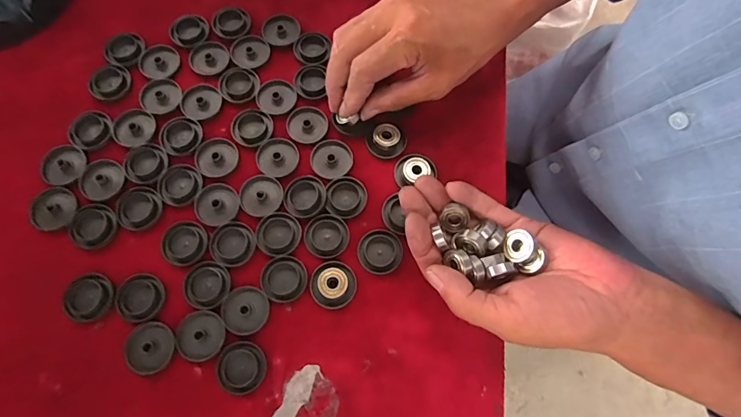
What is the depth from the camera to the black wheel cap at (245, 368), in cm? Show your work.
Opposite edges: (241, 341), (241, 395)
Real size across the view: about 3.7 cm
Size in pixels = 395 - 341 = 54 px
Focal length: about 410 px
Depth = focal length * real size / size in pixels = 410 * 3.7 / 54 = 28.1 cm
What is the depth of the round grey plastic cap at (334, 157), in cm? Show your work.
Opposite edges: (310, 159), (353, 159)
Real size across the view: about 3.5 cm
Size in pixels = 353 - 310 = 43 px
Depth = focal length * real size / size in pixels = 410 * 3.5 / 43 = 33.4 cm
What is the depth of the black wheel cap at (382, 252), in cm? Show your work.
Opposite edges: (357, 252), (403, 252)
Real size across the view: about 3.5 cm
Size in pixels = 403 - 357 = 46 px
Depth = focal length * real size / size in pixels = 410 * 3.5 / 46 = 31.2 cm
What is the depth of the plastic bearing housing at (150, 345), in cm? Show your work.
Opposite edges: (150, 321), (150, 375)
Real size across the view: about 3.8 cm
Size in pixels = 375 - 321 = 54 px
Depth = focal length * real size / size in pixels = 410 * 3.8 / 54 = 28.9 cm
